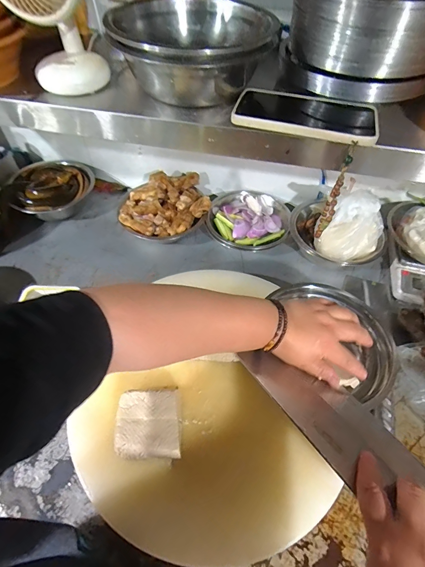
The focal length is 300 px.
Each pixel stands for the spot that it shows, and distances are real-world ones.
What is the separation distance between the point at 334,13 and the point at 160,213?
431 mm

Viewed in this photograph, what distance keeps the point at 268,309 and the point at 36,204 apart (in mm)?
606

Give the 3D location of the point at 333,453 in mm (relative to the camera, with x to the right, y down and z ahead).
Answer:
(116, 163, 287)

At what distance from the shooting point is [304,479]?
1.227ft

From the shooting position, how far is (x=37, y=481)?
0.42 m

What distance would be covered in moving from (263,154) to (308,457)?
1.272 ft

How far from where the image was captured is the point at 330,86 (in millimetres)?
403

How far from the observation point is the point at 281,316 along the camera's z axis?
13.51 inches

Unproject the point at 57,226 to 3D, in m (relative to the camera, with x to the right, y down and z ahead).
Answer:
(-0.372, -0.138, 0.718)

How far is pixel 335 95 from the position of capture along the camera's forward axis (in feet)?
1.33

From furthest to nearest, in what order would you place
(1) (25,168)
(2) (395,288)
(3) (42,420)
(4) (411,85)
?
1. (1) (25,168)
2. (2) (395,288)
3. (4) (411,85)
4. (3) (42,420)

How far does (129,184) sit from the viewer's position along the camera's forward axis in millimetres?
788

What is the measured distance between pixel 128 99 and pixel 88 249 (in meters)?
0.35

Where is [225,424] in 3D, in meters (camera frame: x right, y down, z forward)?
(0.018, 0.198, 0.419)

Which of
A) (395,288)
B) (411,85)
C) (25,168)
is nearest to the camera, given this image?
(411,85)

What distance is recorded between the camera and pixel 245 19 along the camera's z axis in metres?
0.38

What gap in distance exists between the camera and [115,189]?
787mm

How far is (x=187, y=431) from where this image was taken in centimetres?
41.2

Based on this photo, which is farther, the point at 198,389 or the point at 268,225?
the point at 268,225

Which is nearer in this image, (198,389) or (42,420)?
(42,420)

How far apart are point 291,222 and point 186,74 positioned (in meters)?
0.38

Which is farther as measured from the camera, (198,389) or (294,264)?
(294,264)

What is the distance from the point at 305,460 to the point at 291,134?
0.40 metres
